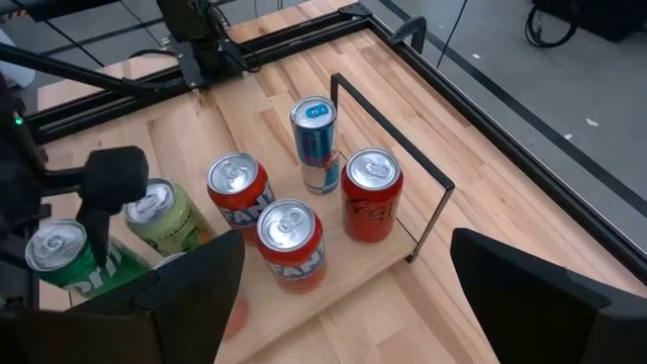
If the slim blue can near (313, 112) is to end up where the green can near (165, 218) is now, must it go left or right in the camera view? left
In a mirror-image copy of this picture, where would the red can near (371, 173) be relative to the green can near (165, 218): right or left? left
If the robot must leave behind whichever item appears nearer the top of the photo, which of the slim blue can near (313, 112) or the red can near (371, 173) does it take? the red can
